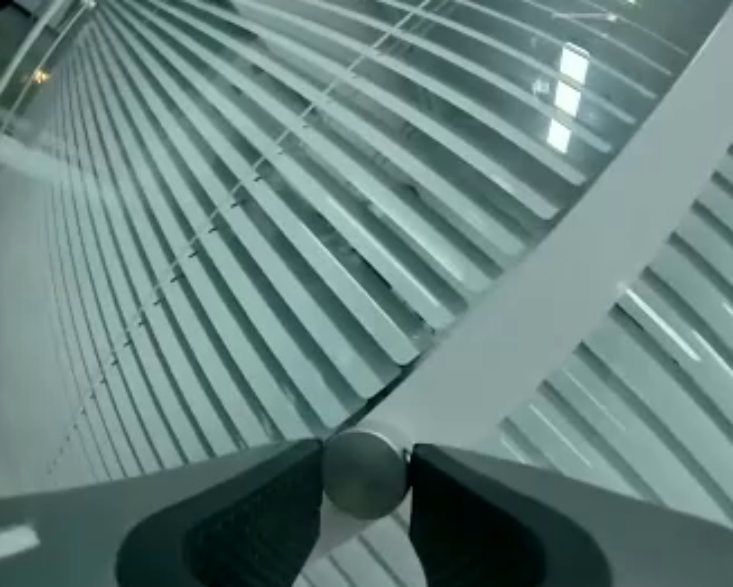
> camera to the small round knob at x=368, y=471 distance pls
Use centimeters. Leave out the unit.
10.5
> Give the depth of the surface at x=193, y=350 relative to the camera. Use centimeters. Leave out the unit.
19.6
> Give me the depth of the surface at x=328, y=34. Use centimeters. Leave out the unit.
21.1
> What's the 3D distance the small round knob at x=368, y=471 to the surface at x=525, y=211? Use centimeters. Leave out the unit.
12.6
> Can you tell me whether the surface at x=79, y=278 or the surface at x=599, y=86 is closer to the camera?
surface at x=599, y=86
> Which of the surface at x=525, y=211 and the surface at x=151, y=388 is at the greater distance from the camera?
surface at x=151, y=388
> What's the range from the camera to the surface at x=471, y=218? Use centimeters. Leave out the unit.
15.2
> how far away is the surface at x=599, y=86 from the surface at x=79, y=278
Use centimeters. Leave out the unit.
42.4
